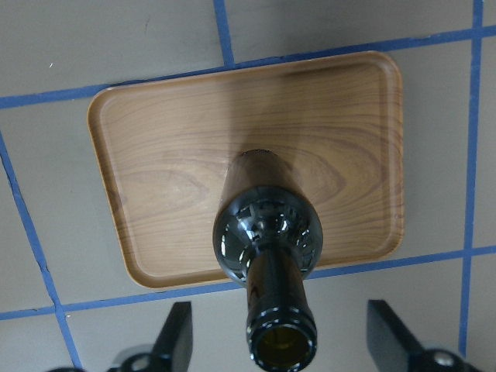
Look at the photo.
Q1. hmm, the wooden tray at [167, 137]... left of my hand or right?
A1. left

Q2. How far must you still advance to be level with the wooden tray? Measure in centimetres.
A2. roughly 21.8 centimeters

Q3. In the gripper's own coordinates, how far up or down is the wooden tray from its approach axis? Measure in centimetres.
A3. 8.4 centimeters up

